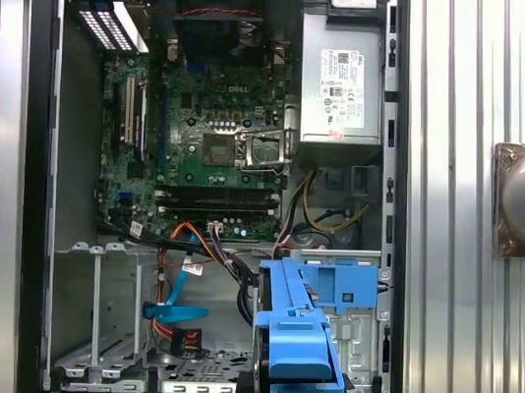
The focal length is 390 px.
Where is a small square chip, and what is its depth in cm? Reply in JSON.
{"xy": [218, 146], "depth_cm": 51.8}
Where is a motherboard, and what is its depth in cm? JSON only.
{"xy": [183, 122], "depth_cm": 51.9}
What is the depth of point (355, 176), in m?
0.383
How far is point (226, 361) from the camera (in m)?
0.474
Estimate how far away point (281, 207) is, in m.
0.520
